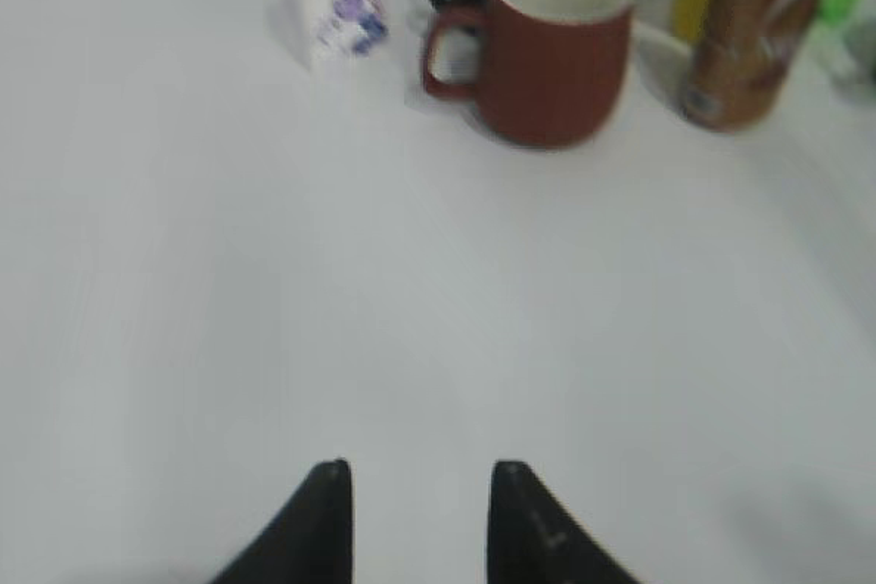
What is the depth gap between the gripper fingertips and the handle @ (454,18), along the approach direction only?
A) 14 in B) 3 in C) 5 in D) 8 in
A
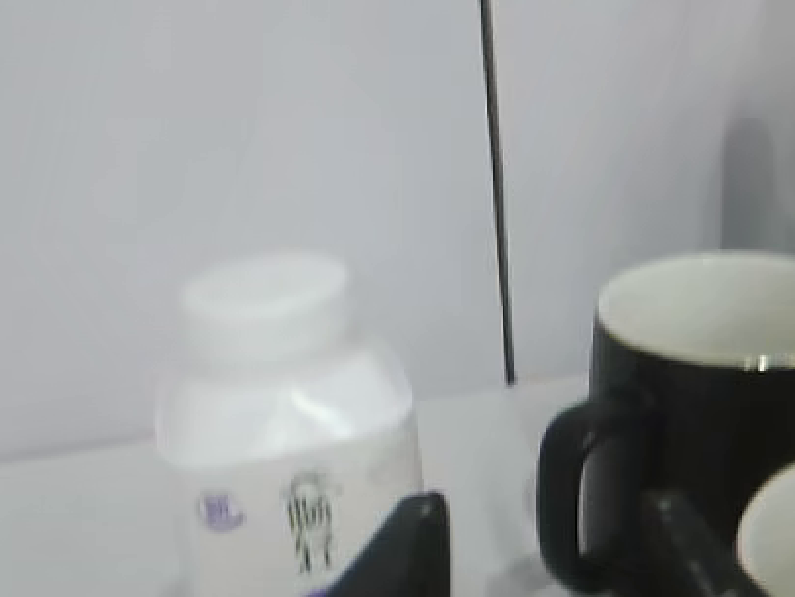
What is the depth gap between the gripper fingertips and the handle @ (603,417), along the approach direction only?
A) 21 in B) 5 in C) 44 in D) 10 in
B
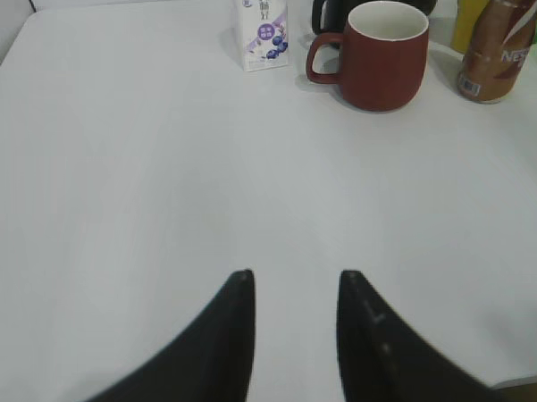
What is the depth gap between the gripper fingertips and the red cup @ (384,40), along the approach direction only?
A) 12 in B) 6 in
A
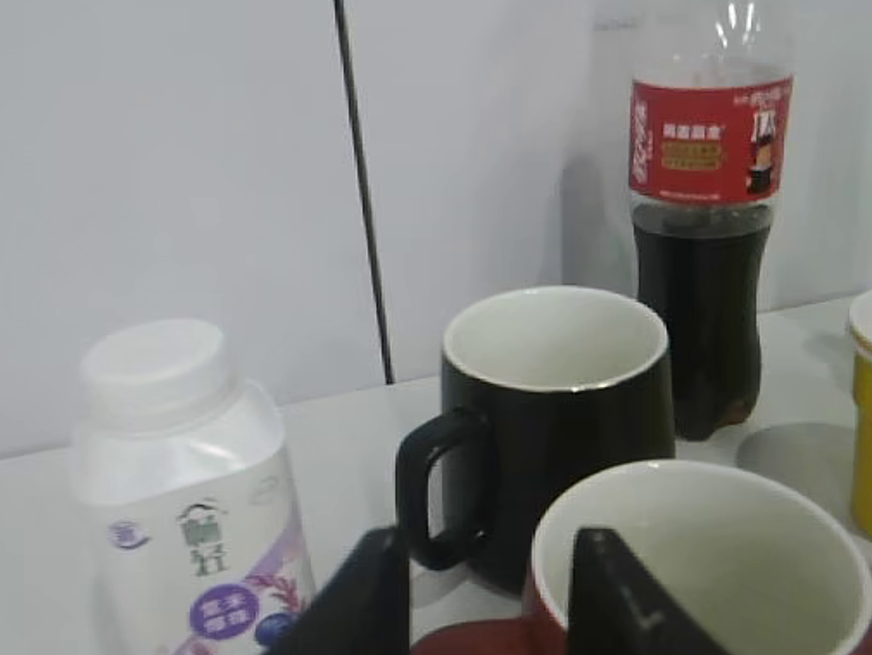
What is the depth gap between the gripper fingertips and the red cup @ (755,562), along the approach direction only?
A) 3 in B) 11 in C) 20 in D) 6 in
A
